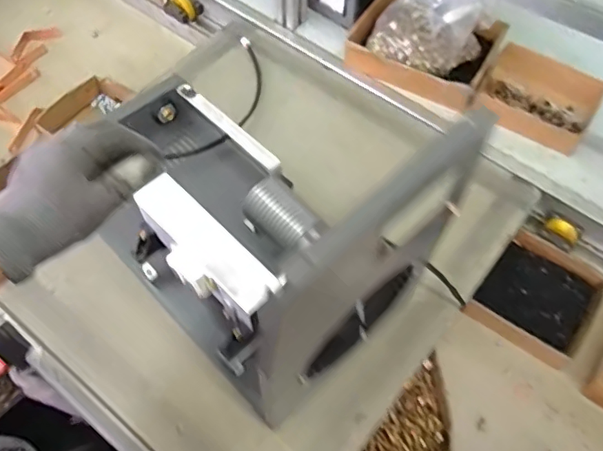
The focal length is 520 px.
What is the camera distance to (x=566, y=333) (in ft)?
2.401

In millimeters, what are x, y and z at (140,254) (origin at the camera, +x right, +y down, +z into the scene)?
(-200, 37, 651)

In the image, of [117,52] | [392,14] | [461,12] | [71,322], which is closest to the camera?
[71,322]

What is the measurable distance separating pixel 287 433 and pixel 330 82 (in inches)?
22.73

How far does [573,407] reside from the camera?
0.703 m

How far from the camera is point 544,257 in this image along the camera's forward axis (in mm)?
781

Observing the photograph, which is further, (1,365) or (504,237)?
(504,237)

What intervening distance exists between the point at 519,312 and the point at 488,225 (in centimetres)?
13.8

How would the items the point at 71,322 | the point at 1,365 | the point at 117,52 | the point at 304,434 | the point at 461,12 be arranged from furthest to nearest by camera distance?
the point at 117,52, the point at 461,12, the point at 71,322, the point at 304,434, the point at 1,365

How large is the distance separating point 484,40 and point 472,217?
0.336 m

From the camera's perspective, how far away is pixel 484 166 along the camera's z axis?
77.7 cm

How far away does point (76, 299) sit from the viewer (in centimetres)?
69.2

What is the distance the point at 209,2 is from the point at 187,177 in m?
0.444

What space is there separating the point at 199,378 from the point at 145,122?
1.298 feet

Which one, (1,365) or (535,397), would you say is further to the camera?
(535,397)

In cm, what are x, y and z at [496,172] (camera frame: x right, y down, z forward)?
(29.0, -7.8, 77.6)

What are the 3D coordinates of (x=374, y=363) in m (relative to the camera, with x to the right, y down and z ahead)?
(0.090, 0.170, 0.633)

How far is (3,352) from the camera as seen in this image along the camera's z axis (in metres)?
0.369

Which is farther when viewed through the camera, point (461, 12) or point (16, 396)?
point (16, 396)

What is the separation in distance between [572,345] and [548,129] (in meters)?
0.338

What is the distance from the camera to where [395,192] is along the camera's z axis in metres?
0.320

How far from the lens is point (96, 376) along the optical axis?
64.7 centimetres

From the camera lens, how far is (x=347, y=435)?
23.16 inches
